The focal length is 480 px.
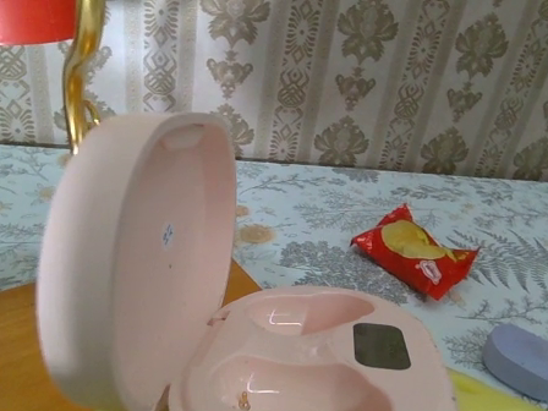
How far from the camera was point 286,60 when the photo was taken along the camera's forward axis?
51.8 centimetres

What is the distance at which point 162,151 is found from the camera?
0.069 meters

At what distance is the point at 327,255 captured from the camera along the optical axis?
42.0cm

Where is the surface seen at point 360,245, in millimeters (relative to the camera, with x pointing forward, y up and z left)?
(419, -36, -77)

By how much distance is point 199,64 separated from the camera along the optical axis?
50.9 centimetres

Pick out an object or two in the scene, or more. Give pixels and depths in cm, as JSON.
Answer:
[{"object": "pale pink charging case", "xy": [306, 407], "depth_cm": 6.5}, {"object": "lid", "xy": [135, 259], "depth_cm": 6.7}]

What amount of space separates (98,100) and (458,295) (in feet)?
1.333

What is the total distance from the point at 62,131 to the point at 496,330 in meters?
0.464

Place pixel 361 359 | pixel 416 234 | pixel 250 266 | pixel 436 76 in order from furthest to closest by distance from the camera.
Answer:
pixel 436 76, pixel 416 234, pixel 250 266, pixel 361 359

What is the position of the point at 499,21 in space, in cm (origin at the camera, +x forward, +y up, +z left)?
(52.6, 20.9, -25.6)

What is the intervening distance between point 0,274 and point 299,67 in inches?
13.60

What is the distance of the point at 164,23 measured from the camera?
1.590 ft

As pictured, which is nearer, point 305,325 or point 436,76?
point 305,325

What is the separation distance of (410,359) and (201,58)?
480mm

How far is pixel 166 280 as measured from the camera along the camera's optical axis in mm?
79

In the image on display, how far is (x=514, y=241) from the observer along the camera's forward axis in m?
0.487

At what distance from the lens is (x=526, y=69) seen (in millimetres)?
562
